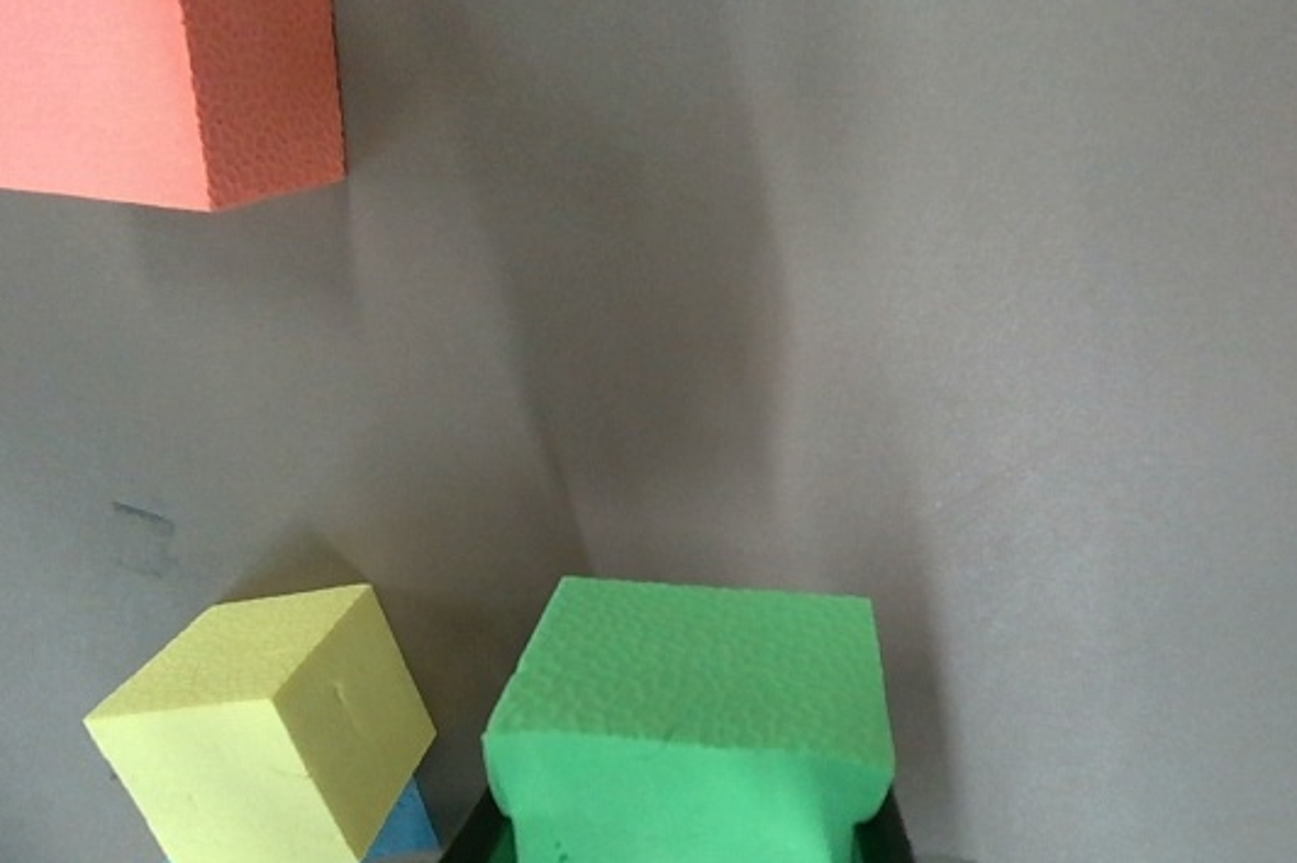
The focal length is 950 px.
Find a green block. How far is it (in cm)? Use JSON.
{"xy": [686, 742], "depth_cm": 13.0}
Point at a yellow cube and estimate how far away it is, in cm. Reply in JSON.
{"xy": [264, 744], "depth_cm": 25.6}
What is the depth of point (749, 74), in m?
0.228
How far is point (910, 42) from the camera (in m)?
0.222
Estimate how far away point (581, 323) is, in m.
0.259
